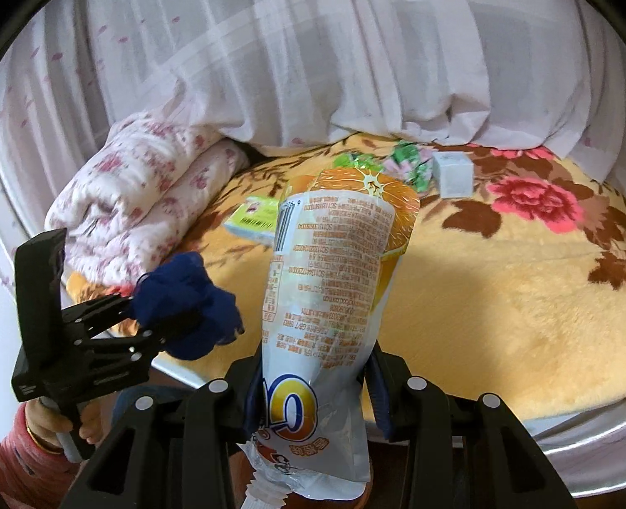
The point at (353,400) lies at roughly 85 mm from the camera.
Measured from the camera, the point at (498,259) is 257 mm away.
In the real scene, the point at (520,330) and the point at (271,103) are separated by 725 mm, point to point.
